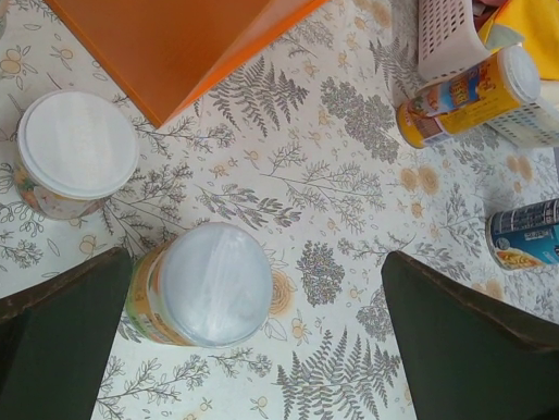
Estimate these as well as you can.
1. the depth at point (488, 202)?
0.626 meters.
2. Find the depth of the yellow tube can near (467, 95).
0.468 meters.
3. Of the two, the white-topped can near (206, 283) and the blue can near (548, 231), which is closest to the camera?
The white-topped can.
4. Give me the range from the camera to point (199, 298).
0.242 meters.
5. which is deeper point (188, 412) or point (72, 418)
Point (188, 412).
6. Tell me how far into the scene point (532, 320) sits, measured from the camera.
0.090 meters.
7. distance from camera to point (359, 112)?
0.505 meters.
